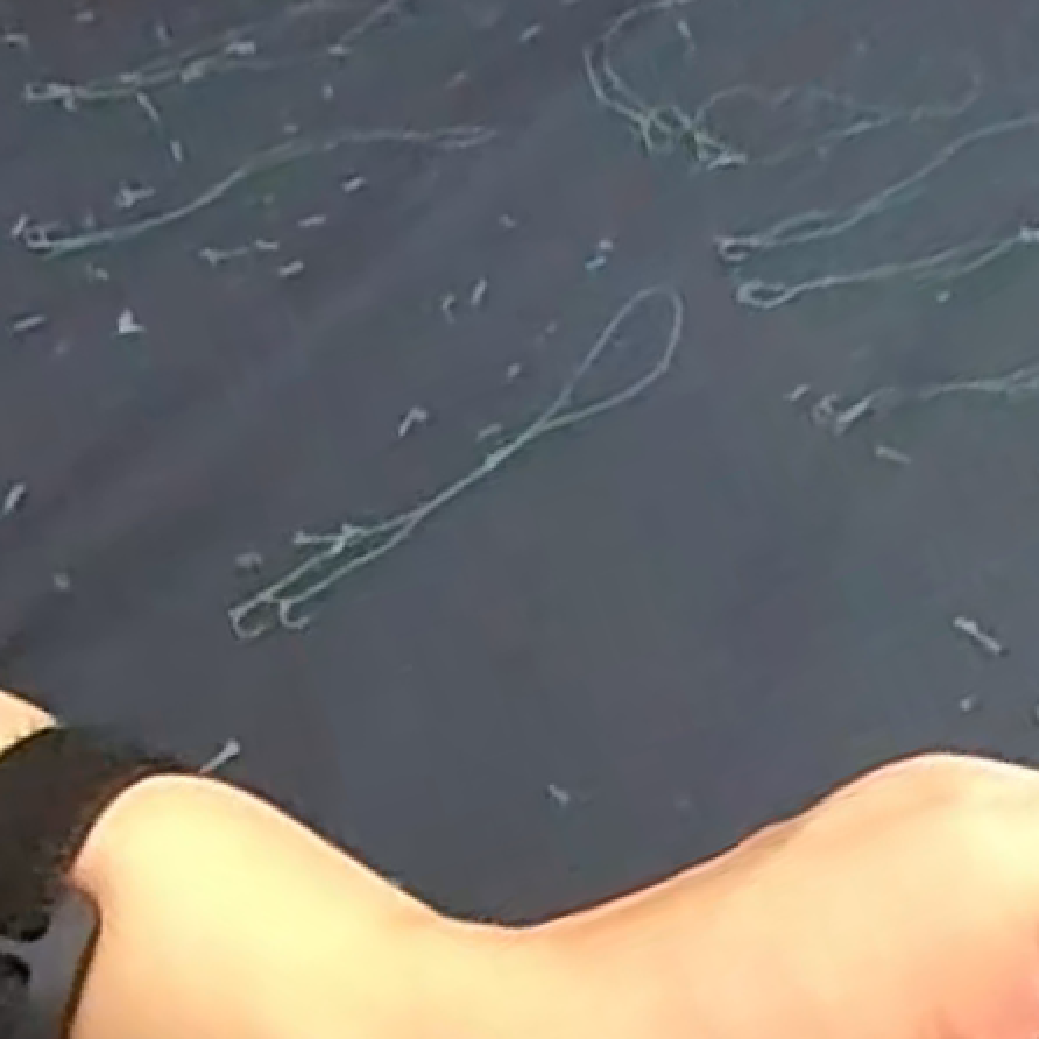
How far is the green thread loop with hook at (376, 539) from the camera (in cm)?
42.1
